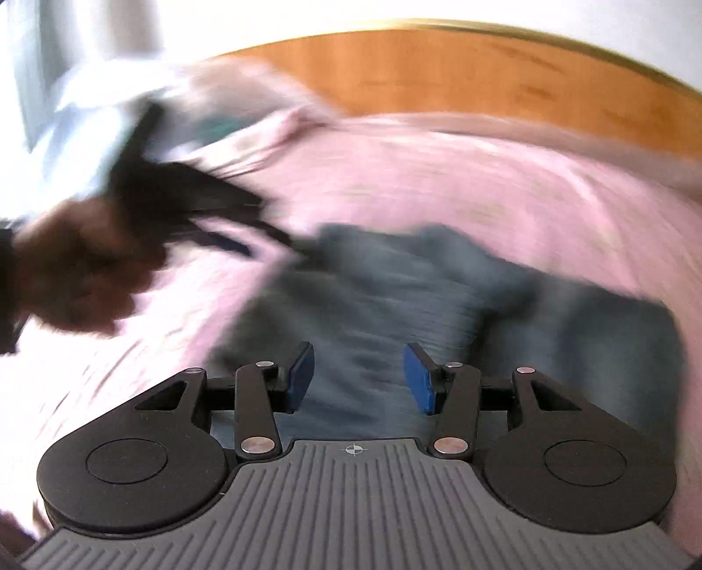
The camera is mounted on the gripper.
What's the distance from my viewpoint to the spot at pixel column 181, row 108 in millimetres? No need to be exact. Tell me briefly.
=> Around 555 millimeters.
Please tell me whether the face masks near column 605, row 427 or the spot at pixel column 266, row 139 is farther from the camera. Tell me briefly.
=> I don't see any face masks in this image.
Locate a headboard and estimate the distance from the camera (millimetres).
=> column 438, row 74, 421 millimeters
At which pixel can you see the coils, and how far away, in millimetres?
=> No coils in view, so I can't say.
